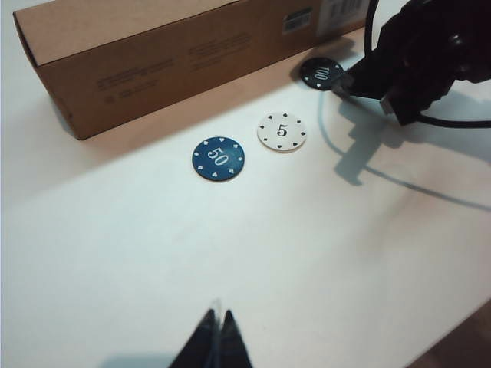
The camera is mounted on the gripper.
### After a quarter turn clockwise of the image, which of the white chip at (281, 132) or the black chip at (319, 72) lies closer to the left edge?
the white chip

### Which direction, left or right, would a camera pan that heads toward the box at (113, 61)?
left

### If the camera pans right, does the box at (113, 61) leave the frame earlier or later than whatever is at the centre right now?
earlier

